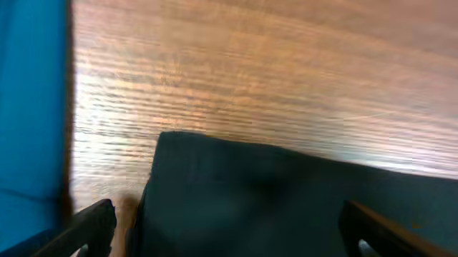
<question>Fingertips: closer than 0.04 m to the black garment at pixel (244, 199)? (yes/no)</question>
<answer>yes</answer>
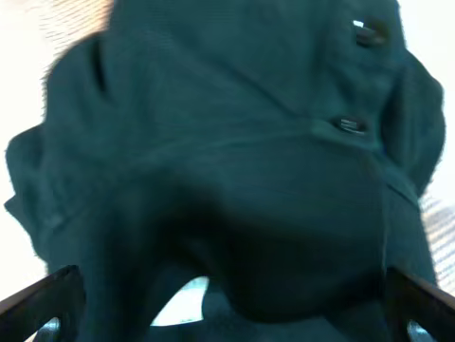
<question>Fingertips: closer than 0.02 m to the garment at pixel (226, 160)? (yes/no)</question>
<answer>no</answer>
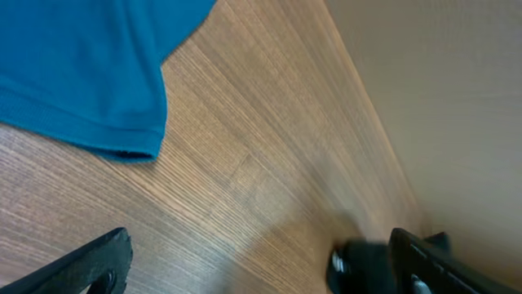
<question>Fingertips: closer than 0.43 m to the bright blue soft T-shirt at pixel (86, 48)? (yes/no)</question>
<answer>yes</answer>
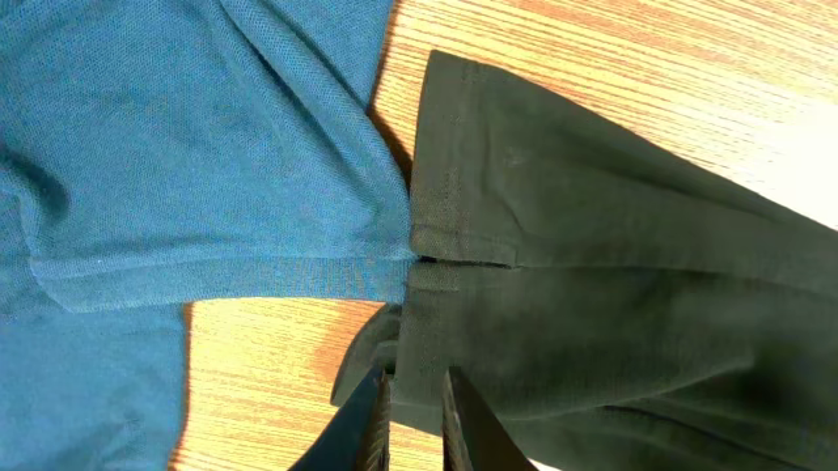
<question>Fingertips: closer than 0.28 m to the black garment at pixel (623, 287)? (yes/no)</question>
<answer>yes</answer>
